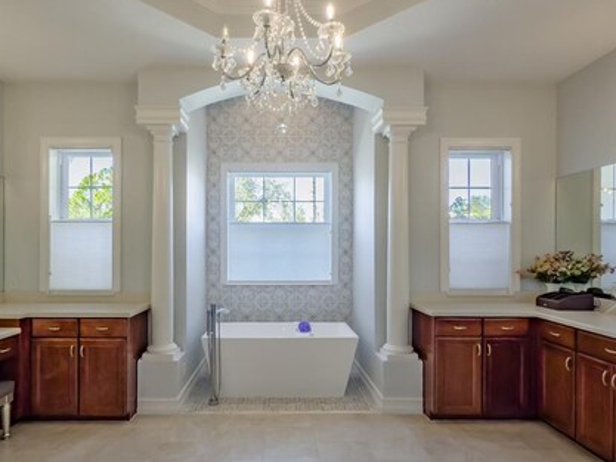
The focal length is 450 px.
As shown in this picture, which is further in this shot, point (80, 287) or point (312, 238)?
point (312, 238)

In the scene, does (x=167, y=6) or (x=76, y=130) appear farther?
(x=76, y=130)

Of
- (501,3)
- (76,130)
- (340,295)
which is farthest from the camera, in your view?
(340,295)

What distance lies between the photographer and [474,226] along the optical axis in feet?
13.6

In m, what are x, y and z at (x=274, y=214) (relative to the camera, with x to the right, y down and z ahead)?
(-0.40, -0.18, 5.34)

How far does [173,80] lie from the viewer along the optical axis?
3.87 m

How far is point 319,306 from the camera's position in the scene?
17.2ft

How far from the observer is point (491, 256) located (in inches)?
163

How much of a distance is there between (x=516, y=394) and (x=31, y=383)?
3843 mm

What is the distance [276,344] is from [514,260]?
2.30 metres

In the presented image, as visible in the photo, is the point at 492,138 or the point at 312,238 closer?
the point at 492,138

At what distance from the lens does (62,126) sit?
4.15 m

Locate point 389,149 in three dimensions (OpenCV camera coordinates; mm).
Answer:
(726, -720, 4059)

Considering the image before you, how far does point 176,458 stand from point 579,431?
2739 mm

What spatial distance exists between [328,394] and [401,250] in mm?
1478

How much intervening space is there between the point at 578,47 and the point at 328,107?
2.53 m

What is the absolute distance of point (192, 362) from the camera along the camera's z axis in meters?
4.51

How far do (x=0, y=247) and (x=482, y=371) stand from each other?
14.1 feet

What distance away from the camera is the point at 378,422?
139 inches

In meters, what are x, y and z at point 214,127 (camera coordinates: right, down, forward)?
(-1.07, -1.18, 5.23)

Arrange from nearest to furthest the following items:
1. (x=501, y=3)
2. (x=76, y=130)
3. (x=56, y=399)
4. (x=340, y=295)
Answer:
(x=501, y=3) → (x=56, y=399) → (x=76, y=130) → (x=340, y=295)

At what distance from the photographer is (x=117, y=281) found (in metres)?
4.06

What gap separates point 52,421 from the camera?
3527 mm
